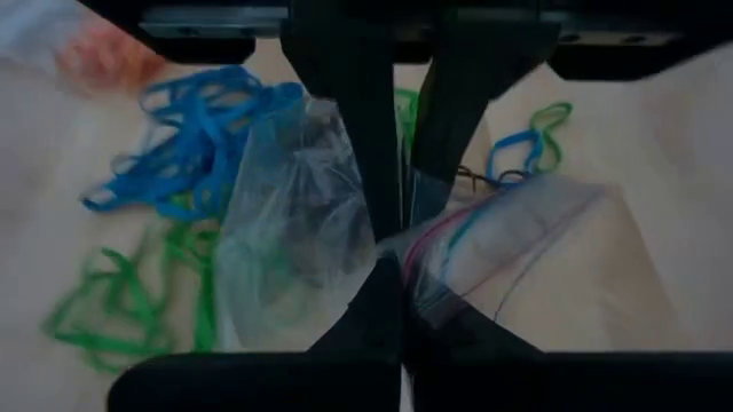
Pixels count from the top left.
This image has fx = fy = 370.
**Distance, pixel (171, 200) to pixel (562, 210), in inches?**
Best guess: 10 in.

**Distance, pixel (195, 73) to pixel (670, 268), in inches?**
Best guess: 14 in.

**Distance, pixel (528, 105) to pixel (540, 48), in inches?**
Best guess: 9 in.

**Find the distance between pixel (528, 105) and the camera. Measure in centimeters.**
Looks like 29 cm.

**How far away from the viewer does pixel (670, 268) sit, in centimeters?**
Around 23 cm.

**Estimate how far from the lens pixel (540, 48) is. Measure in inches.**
4 in or so.

